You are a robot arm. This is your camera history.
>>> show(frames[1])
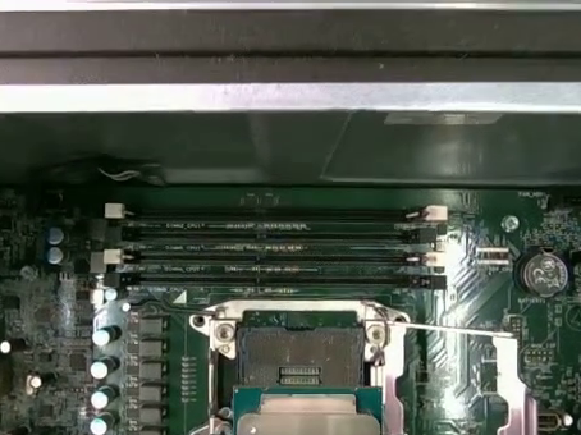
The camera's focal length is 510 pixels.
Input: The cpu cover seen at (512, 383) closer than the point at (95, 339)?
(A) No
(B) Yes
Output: B
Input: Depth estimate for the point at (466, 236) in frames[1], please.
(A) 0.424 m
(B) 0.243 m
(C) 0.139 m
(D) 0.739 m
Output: B
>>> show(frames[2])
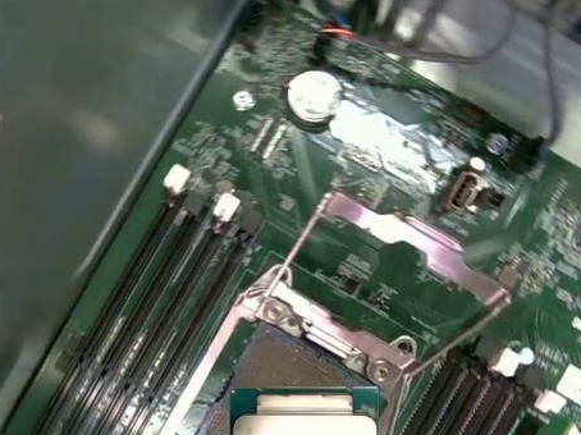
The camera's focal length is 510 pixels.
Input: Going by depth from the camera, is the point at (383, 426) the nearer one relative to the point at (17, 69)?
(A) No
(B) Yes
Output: A
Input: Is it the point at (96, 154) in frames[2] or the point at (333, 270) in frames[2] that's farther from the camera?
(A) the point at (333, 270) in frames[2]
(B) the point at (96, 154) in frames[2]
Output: A
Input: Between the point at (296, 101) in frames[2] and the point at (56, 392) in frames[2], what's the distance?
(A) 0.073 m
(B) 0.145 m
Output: B
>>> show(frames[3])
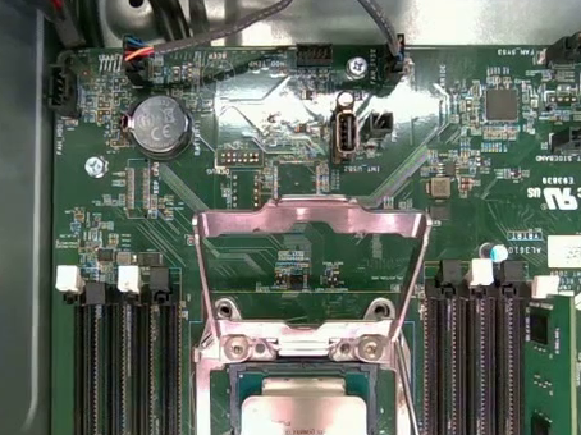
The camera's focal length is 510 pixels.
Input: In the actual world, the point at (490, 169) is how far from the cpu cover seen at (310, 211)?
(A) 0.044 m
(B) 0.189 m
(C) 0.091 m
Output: C
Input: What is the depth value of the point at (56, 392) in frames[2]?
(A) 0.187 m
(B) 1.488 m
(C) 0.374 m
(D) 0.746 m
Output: A
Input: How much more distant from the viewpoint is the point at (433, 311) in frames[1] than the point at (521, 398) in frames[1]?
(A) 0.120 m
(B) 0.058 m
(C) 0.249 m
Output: B
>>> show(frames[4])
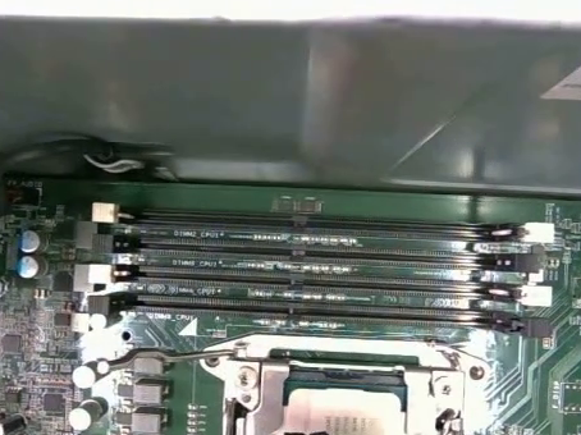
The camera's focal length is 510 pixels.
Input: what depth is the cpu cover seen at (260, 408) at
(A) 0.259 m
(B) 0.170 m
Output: B
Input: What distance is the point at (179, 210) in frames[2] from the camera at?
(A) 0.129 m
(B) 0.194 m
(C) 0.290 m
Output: B
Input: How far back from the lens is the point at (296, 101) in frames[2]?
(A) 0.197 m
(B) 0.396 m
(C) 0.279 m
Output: A
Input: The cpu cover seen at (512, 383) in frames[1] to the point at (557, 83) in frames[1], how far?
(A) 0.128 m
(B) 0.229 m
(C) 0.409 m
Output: A
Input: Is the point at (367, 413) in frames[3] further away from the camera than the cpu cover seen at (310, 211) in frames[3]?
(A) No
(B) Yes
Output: B
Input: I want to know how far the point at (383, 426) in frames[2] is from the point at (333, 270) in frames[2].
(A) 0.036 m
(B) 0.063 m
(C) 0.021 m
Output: B
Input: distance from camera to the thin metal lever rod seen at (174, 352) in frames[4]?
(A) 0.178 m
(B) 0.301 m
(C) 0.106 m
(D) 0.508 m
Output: A
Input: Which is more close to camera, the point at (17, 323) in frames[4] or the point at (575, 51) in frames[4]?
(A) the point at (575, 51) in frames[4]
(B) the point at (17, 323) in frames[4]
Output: A
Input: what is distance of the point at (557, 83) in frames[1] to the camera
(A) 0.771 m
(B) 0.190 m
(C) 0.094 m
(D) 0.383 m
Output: C
